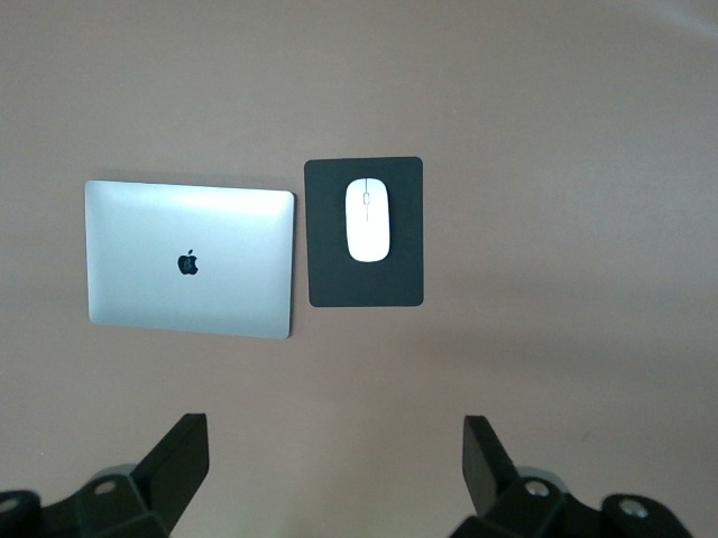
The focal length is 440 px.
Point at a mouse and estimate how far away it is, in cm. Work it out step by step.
Pixel: (367, 196)
Edges: (365, 178), (369, 261)
Span in the image = √((369 - 365)² + (261 - 178)²) = 83 px
Real span ≈ 11.2 cm
Distance from the camera = focal length · real span / span in the image = 440 · 11.2 / 83 = 59.4 cm
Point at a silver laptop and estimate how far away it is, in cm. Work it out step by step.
Pixel: (185, 258)
Edges: (88, 253), (291, 265)
Span in the image = √((291 - 88)² + (265 - 253)²) = 203 px
Real span ≈ 30.2 cm
Distance from the camera = focal length · real span / span in the image = 440 · 30.2 / 203 = 65.5 cm
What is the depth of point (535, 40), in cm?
56.5
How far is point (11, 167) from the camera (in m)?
0.624
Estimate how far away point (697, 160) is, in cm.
57.6
